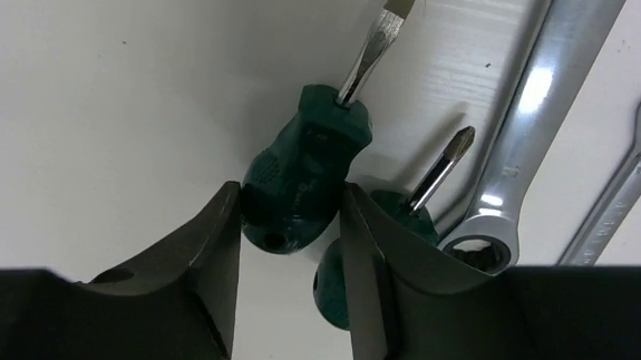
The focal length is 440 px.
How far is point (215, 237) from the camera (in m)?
0.09
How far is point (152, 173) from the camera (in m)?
0.18
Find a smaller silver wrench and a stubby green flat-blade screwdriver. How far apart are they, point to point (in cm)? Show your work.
Smaller silver wrench: at (622, 191), depth ≈ 14.7 cm
Stubby green flat-blade screwdriver: at (293, 183), depth ≈ 13.3 cm
Difference across the image ≈ 11.1 cm
Depth difference = 14.7 - 13.3 = 1.4 cm
Straight-line distance = √(difference across the image² + depth difference²) = √(11.1² + 1.4²) = 11.2 cm
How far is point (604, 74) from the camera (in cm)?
12.5
